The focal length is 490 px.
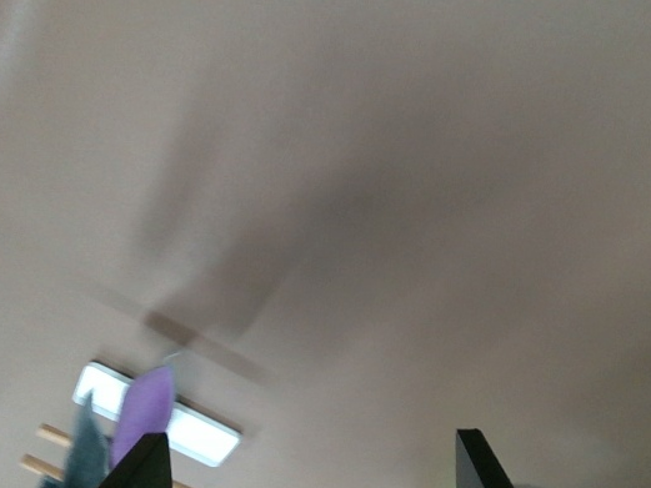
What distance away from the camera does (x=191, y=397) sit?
0.65 metres

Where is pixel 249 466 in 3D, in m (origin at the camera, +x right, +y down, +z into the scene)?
(-0.114, 0.333, 0.716)

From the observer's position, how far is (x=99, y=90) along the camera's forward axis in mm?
447

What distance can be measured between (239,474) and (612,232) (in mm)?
618

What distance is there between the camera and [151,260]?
540mm

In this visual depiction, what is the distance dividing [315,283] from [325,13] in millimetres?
261

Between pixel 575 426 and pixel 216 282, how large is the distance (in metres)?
0.46

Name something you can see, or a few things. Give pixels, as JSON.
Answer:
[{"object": "towel", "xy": [144, 409]}]

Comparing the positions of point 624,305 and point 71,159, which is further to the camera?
point 71,159

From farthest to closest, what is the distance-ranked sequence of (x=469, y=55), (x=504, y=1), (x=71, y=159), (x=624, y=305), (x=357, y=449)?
(x=357, y=449) → (x=71, y=159) → (x=624, y=305) → (x=469, y=55) → (x=504, y=1)

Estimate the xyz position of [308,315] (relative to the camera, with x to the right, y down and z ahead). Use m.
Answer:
(-0.019, 0.080, 0.541)

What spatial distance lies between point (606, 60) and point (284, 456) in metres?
0.62

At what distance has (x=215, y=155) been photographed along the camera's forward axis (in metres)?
0.46

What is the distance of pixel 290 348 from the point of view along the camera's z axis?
574 millimetres

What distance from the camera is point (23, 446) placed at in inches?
31.71

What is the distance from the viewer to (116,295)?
579mm

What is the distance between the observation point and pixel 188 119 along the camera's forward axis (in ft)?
1.47

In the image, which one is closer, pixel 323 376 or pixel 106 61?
pixel 106 61
